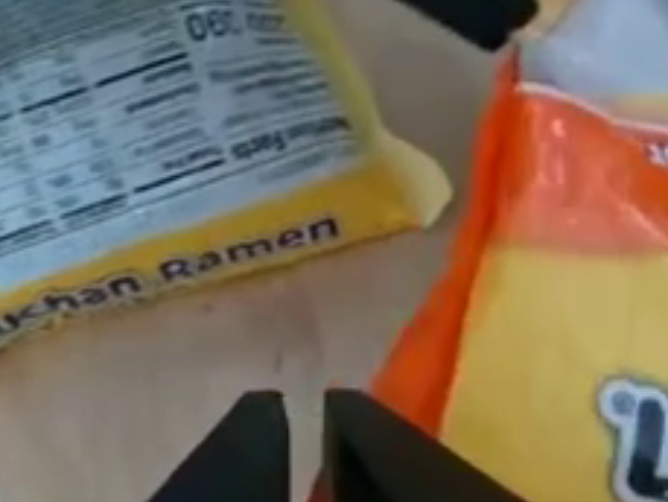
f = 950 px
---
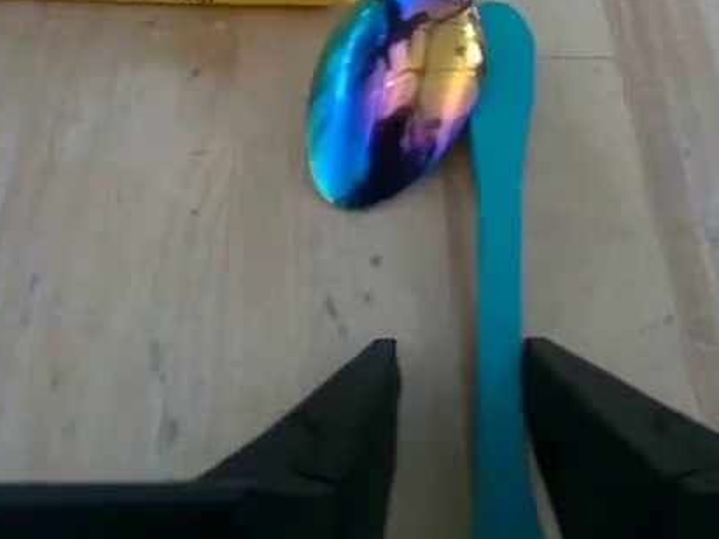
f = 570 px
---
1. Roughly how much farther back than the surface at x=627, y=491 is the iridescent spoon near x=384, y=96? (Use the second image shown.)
approx. 52 mm
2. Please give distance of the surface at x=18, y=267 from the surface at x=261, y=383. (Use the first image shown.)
approx. 55 mm
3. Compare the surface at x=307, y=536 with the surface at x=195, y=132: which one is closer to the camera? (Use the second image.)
the surface at x=307, y=536
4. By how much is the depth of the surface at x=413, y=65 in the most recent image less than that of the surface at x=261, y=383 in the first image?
80 mm
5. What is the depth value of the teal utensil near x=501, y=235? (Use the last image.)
approx. 118 mm
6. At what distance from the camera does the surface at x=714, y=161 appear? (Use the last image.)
approx. 117 mm
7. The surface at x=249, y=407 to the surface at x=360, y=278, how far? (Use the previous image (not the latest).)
approx. 103 mm
